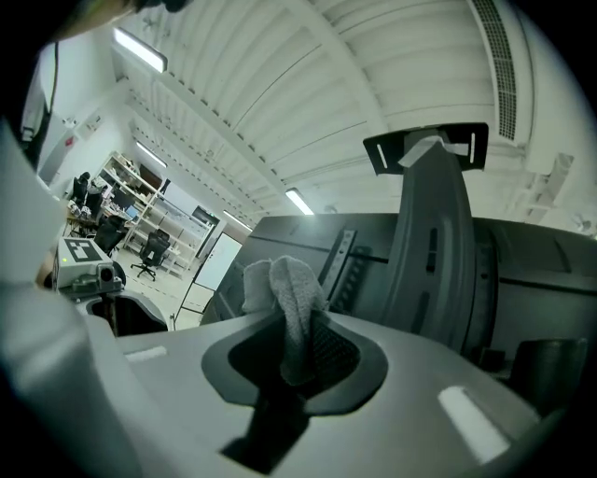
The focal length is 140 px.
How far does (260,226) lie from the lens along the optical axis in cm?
59.2

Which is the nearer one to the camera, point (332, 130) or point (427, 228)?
point (427, 228)

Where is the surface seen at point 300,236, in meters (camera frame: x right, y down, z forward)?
(0.007, -0.003, 0.376)

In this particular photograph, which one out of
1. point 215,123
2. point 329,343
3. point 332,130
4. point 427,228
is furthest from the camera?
point 215,123

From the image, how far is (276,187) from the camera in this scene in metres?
2.291

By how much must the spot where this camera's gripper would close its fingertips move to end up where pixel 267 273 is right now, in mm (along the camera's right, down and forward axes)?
(-19, -24, 7)

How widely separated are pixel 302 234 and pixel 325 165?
157.8 centimetres

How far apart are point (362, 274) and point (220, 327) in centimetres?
20.7

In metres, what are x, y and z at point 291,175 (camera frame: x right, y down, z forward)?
(-0.106, -0.971, 2.094)

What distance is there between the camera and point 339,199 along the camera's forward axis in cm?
206.6

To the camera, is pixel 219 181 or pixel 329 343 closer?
pixel 329 343

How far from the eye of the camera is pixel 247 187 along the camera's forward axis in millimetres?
3014

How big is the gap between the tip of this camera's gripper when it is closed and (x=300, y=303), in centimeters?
1.5

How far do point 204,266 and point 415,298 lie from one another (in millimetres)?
2363

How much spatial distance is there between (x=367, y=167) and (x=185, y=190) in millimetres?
4995

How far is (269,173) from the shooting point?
2.151 meters

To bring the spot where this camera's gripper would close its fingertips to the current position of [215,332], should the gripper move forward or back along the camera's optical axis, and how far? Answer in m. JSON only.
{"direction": "back", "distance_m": 0.050}

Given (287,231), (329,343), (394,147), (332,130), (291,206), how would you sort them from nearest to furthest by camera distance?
(329,343), (394,147), (287,231), (332,130), (291,206)

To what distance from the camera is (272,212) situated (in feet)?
11.918

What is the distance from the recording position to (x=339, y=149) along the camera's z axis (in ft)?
4.427

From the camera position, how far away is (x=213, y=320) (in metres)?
0.393

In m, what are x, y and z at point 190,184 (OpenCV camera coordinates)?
(-3.460, -1.725, 3.720)

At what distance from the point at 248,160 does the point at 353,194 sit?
1617 millimetres

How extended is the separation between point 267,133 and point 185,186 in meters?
3.876

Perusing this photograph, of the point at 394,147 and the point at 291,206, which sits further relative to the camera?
the point at 291,206

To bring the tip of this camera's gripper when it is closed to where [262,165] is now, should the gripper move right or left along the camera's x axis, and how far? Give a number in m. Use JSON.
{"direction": "left", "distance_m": 0.559}

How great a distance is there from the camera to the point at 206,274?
1.892 metres
